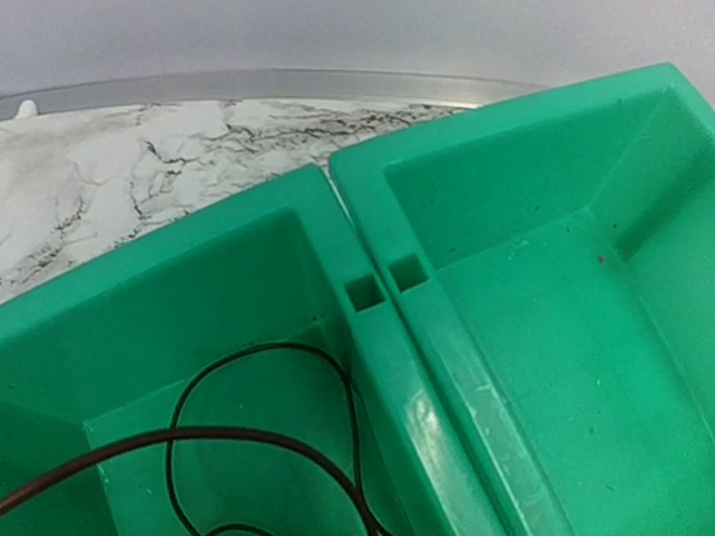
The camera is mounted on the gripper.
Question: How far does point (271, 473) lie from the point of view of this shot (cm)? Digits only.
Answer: 15.6

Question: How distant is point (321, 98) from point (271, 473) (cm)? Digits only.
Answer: 17.4

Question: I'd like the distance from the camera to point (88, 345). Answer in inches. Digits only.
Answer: 4.7

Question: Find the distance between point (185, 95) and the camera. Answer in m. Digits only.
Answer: 0.247

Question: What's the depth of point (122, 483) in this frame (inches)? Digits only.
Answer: 6.0

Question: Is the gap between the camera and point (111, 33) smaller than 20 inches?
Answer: Yes

